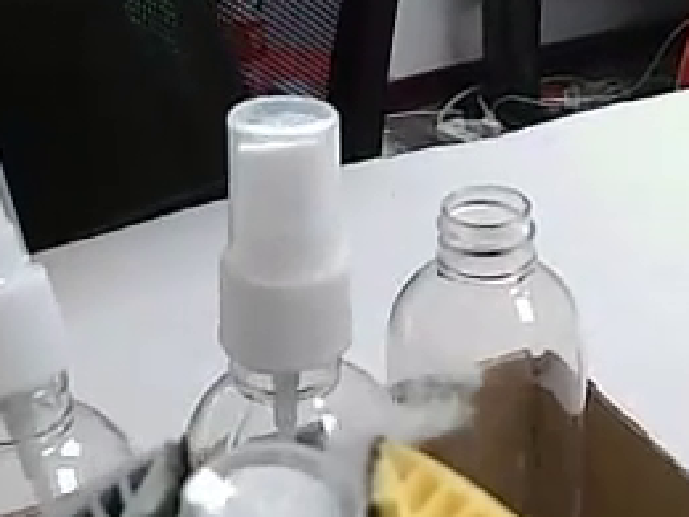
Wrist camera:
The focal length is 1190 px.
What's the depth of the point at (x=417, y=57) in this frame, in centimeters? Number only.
261.0
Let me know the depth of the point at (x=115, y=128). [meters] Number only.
0.627
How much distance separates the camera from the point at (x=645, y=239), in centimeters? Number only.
46.7
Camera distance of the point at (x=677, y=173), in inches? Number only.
20.2
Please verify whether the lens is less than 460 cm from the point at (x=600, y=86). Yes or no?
yes
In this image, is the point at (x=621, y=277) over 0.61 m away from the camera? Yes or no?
no
